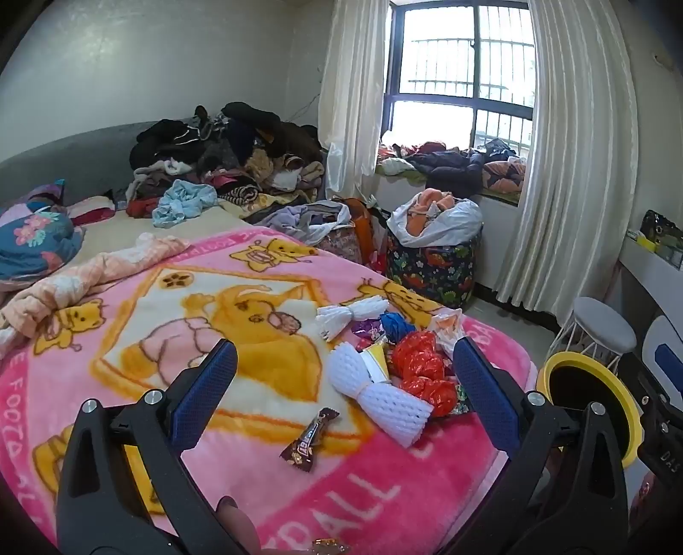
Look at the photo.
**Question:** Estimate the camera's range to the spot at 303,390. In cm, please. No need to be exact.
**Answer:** around 30 centimeters

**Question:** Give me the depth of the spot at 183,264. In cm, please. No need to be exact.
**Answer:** around 60 centimeters

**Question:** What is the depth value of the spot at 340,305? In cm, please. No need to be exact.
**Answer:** around 48 centimeters

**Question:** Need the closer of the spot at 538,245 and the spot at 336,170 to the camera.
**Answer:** the spot at 538,245

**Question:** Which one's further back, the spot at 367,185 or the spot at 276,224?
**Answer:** the spot at 367,185

